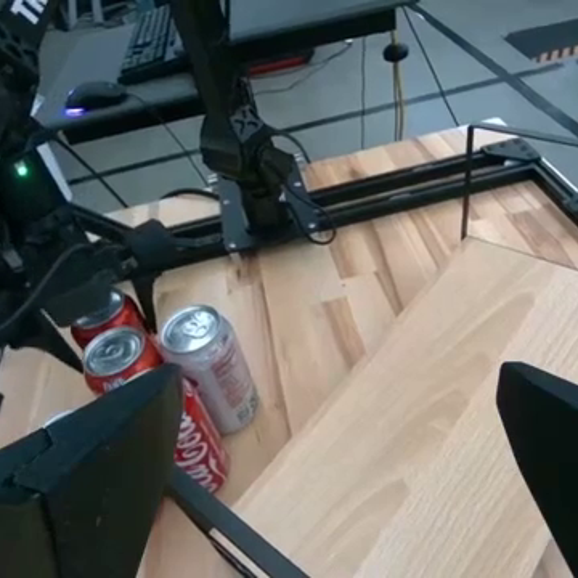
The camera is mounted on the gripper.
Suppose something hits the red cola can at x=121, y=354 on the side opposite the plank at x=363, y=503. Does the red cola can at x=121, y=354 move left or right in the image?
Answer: right
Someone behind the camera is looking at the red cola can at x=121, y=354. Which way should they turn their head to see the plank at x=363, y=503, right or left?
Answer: right
